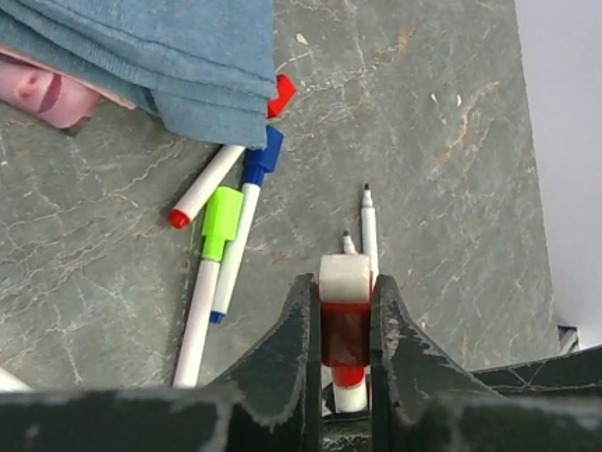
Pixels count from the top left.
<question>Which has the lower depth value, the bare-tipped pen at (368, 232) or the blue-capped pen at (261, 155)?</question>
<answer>The blue-capped pen.</answer>
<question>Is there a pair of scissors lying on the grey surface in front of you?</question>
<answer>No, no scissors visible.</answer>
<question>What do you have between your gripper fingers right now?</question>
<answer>A red and white object is between the gripper fingers.</answer>
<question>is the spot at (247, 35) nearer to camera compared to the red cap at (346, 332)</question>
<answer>No.</answer>
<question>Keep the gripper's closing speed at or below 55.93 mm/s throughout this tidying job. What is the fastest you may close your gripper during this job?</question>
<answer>55.93 mm/s</answer>
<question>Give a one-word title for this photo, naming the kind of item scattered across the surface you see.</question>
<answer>Markers</answer>
